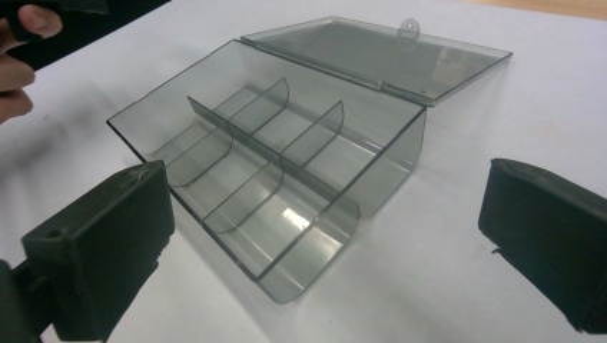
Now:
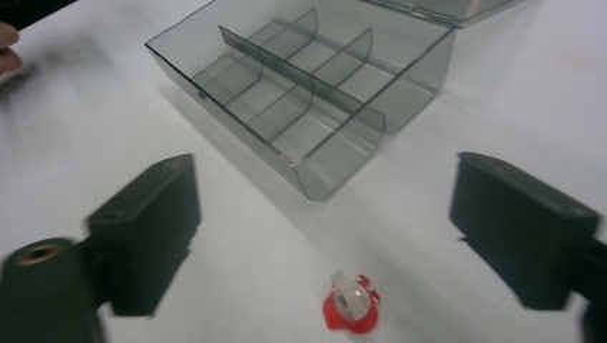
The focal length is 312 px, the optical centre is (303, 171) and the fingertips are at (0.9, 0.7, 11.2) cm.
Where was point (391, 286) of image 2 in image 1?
out of view
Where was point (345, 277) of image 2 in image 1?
out of view
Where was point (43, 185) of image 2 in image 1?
out of view
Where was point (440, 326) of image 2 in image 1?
out of view
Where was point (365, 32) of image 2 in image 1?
[336, 105]
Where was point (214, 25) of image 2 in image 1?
[183, 95]
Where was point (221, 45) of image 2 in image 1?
[191, 114]
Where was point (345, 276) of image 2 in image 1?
out of view
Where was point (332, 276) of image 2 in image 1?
out of view
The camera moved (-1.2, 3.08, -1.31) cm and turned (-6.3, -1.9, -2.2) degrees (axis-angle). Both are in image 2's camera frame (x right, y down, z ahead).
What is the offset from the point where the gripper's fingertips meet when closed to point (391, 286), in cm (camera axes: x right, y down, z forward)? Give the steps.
Same point in image 1: out of view, so can't triangulate
Depth: about 14.4 cm
Right of the camera = (x - centre x) * depth / focal length = (391 - 303) * 14.4 / 312 = 4.1 cm
Down from the camera = (y - centre y) * depth / focal length = (286 - 171) * 14.4 / 312 = 5.3 cm
From the fingertips = (right, down, depth) - fingertips = (4.1, 5.3, 14.4) - (0.9, 0.7, 11.2) = (3.2, 4.6, 3.2) cm
Between the fingers? no
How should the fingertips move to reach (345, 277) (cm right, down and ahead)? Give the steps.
Same point in image 1: out of view, so can't triangulate
Depth: about 13.8 cm
Right of the camera = (x - centre x) * depth / focal length = (345 - 303) * 13.8 / 312 = 1.9 cm
Down from the camera = (y - centre y) * depth / focal length = (277 - 171) * 13.8 / 312 = 4.7 cm
From the fingertips = (right, down, depth) - fingertips = (1.9, 4.7, 13.8) - (0.9, 0.7, 11.2) = (1.0, 4.0, 2.6) cm
Between the fingers? no
